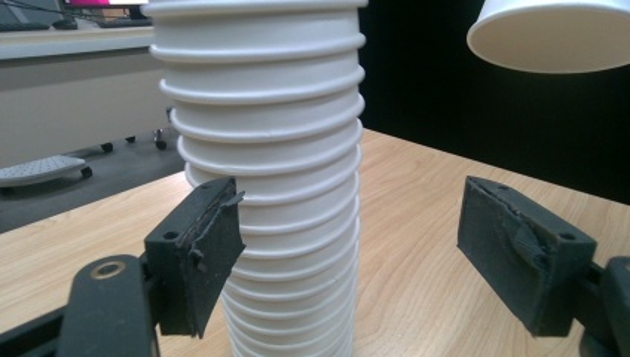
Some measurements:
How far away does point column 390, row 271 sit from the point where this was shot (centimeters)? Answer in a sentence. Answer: From the lens, point column 390, row 271 is about 30.3 cm away.
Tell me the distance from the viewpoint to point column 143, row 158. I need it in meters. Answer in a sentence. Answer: The distance from the camera to point column 143, row 158 is 1.932 m.
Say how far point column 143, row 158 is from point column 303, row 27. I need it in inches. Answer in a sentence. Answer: Point column 303, row 27 lies at a distance from point column 143, row 158 of about 82.5 in.
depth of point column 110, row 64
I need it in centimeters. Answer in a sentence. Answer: From the viewpoint of this photo, point column 110, row 64 is 122.6 cm away.
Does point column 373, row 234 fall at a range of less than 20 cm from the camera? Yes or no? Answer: No
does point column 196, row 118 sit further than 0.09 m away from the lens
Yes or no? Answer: Yes
